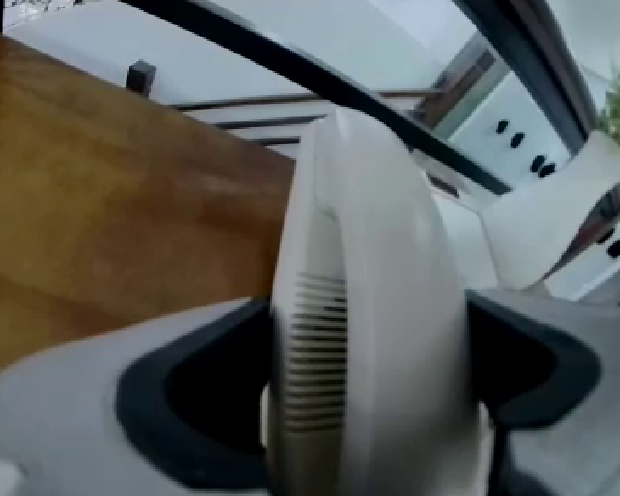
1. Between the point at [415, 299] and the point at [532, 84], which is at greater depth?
The point at [532, 84], by depth.
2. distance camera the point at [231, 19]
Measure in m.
That's 0.177 metres.
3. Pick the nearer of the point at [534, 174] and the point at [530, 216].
It looks like the point at [530, 216] is nearer.
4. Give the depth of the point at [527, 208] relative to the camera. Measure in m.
0.218 metres, roughly.
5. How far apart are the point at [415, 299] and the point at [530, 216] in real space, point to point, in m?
Approximately 0.241 metres.
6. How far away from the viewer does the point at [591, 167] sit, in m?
Maybe 0.162 metres.
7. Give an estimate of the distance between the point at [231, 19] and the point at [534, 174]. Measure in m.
Somewhere around 3.737 metres.
